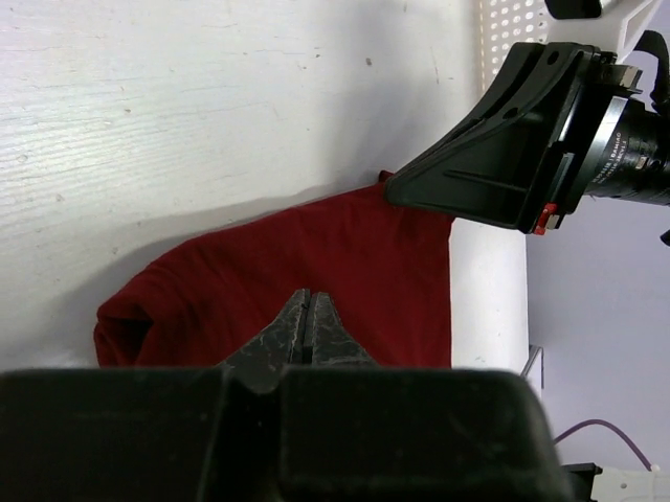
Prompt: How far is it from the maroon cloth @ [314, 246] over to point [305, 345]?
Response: About 13.4 centimetres apart.

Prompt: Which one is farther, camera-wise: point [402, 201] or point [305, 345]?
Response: Point [402, 201] is deeper.

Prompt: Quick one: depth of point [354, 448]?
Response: Roughly 3.1 centimetres.

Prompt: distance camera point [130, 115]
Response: The depth is 16.3 centimetres.

